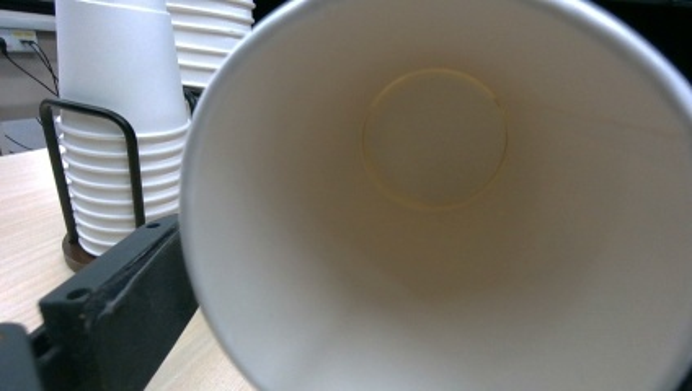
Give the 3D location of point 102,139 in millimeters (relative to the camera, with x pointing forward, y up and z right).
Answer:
(229, 37, -159)

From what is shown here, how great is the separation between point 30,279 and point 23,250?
0.140 ft

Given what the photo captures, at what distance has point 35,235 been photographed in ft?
0.986

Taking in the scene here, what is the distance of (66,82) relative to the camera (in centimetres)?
22.8

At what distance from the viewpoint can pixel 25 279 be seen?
0.837ft

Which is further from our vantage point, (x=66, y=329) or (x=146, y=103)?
(x=146, y=103)

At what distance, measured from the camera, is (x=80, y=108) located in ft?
0.722

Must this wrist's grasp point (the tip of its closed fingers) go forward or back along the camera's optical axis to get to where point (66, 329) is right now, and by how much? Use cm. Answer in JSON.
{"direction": "back", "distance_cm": 6.5}

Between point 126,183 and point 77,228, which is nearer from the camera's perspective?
point 126,183

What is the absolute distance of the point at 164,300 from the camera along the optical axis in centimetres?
6.5

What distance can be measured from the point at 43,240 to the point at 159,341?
32.1 centimetres

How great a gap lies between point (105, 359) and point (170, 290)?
0.62 inches

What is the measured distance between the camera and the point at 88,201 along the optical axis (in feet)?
0.817

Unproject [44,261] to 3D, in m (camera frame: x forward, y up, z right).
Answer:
(0.274, -0.051, -0.235)

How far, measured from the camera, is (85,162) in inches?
9.38

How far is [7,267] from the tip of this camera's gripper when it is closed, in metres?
0.305

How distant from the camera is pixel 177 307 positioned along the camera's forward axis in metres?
0.069

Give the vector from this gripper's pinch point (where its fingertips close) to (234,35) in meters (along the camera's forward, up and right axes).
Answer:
(0.197, 0.149, -0.108)

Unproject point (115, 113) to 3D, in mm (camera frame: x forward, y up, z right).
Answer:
(222, 52, -146)

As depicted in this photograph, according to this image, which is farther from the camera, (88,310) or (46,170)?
(46,170)

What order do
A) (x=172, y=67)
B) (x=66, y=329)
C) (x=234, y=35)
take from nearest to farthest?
(x=66, y=329) → (x=172, y=67) → (x=234, y=35)

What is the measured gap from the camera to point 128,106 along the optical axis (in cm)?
23.1

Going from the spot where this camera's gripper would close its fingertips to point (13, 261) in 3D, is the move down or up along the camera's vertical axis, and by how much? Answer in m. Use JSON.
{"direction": "down", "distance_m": 0.043}

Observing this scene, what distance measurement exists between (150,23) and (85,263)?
17.8 cm

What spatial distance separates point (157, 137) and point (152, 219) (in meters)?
0.062

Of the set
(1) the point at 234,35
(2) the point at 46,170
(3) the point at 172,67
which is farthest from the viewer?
(2) the point at 46,170
